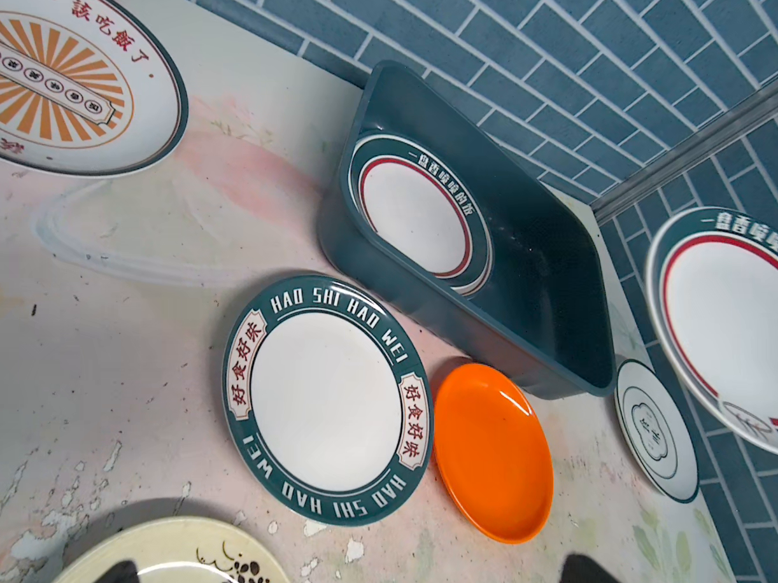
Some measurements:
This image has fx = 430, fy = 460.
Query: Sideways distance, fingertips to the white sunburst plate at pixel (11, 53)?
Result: 236 millimetres to the left.
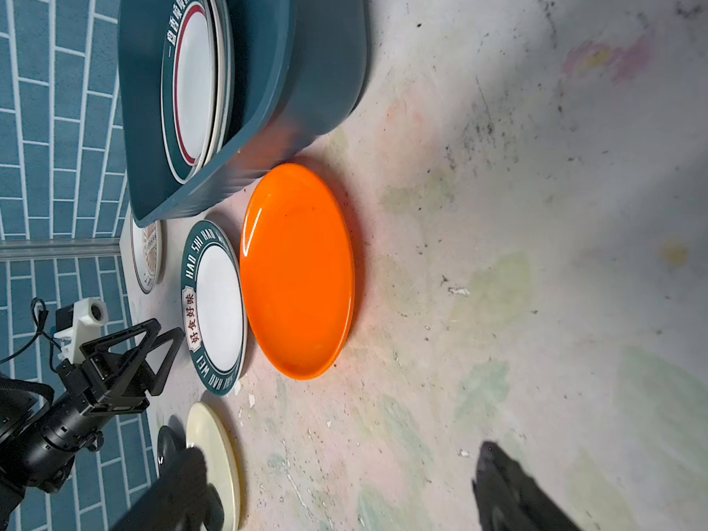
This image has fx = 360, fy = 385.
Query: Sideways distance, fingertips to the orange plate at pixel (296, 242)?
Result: 27 millimetres to the left.
